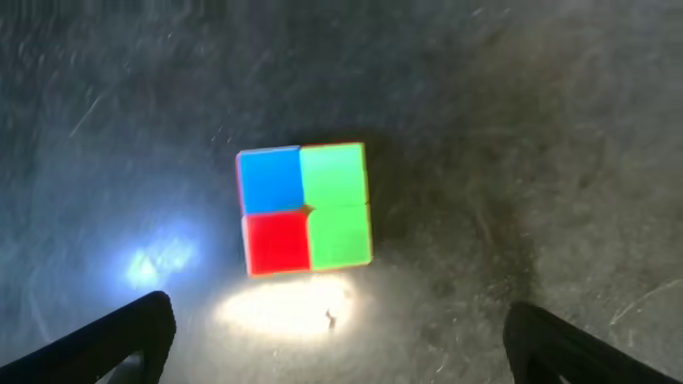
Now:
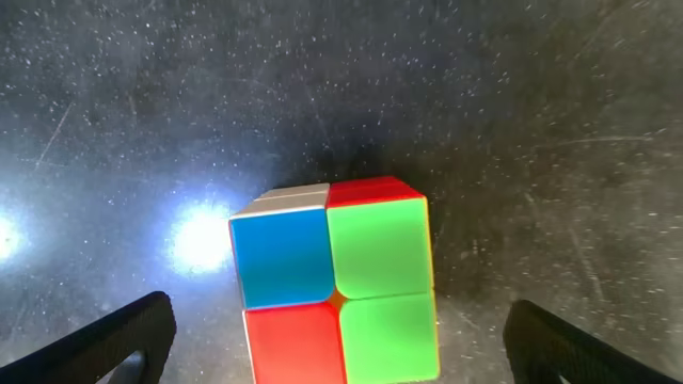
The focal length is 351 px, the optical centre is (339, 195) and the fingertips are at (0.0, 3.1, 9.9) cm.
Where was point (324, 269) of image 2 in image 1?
[297, 188]
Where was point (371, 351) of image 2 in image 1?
[327, 244]
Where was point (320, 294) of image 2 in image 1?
[294, 205]
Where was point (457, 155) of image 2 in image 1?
[388, 138]
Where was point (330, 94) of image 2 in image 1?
[300, 92]
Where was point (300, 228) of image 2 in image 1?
[282, 162]
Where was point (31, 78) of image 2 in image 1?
[74, 70]
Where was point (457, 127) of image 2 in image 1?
[387, 118]
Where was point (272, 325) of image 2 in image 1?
[263, 225]
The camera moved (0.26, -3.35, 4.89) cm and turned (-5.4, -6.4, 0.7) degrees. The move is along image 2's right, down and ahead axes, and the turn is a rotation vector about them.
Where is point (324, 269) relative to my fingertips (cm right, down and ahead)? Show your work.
Match in image 1: (297, 188)
Lens distortion: small
With the camera's turn undone = (297, 188) rotated by (5.4, 6.4, -0.7) degrees = (336, 155)
Shift in y = 155 - 269 = -114 px
Pixels from centre = 155 - 195 = -40 px
Depth = (focal length × move down - pixels from centre × move ahead) / shift = (351 × (-3.35) - (-40) × 4.89) / (-114) = (-1175.85 - (-195.6)) / (-114) = -980.25 / (-114) = 8.6 cm
Right of the camera = (x - centre x) × depth / focal length = (324 - 339) × 8.6 / 351 = -0.4 cm
Down from the camera = (y - centre y) × depth / focal length = (269 - 195) × 8.6 / 351 = 1.8 cm
From the fingertips = (right, down, depth) - fingertips = (-0.4, 1.8, 8.6) - (0.0, 3.1, 9.9) = (-0.4, -1.3, -1.3) cm
Between the fingers? maybe
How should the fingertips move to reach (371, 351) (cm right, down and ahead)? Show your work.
Match in image 1: (327, 244)
Lens distortion: small
With the camera's turn undone = (327, 244) rotated by (5.4, 6.4, -0.7) degrees = (367, 211)
Shift in y = 211 - 351 = -140 px
Pixels from centre = 211 - 195 = 16 px
Depth = (focal length × move down - pixels from centre × move ahead) / shift = (351 × (-3.35) - 16 × 4.89) / (-140) = (-1175.85 - 78.24) / (-140) = -1254.09 / (-140) = 9.0 cm
Right of the camera = (x - centre x) × depth / focal length = (371 - 339) × 9.0 / 351 = 0.8 cm
Down from the camera = (y - centre y) × depth / focal length = (351 - 195) × 9.0 / 351 = 4.0 cm
From the fingertips = (right, down, depth) - fingertips = (0.8, 4.0, 9.0) - (0.0, 3.1, 9.9) = (0.8, 0.9, -0.9) cm
Between the fingers? yes
